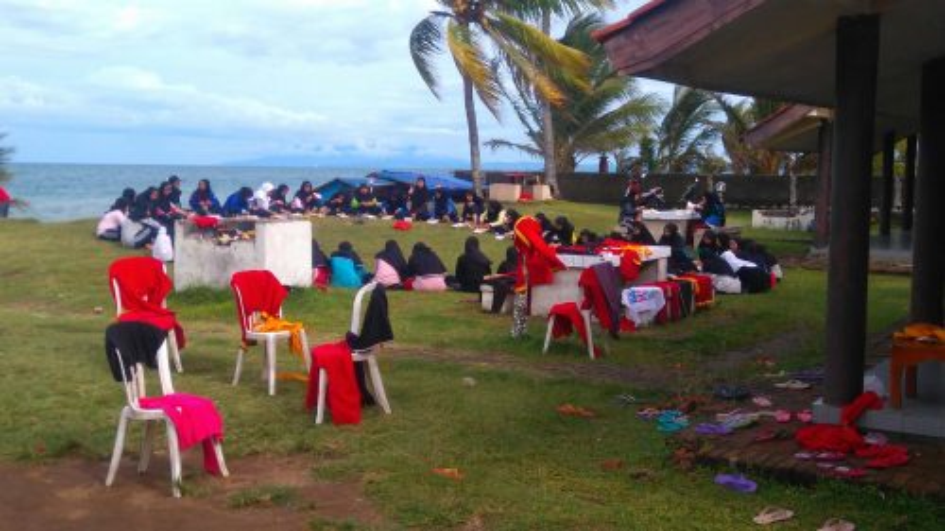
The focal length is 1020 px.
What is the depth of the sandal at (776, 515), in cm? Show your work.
Edge pixels: (752, 519), (792, 510)
Actual size ≈ 22.0 cm
Size in pixels = √((792 - 752)² + (519 - 510)²) = 41 px
Distance = focal length × actual size / size in pixels = 1020 × 22.0 / 41 = 547.3 cm
